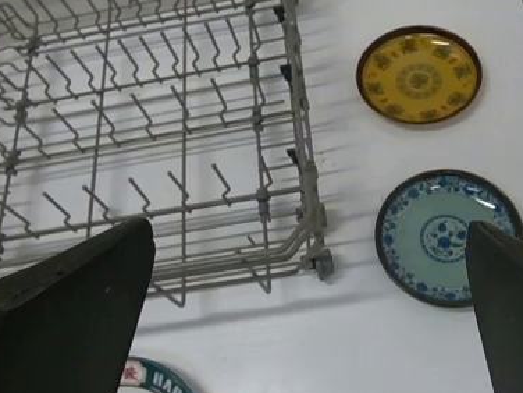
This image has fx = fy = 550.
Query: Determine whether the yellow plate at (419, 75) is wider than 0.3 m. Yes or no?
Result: no
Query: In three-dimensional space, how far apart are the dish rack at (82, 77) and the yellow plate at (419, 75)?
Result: 0.447 m
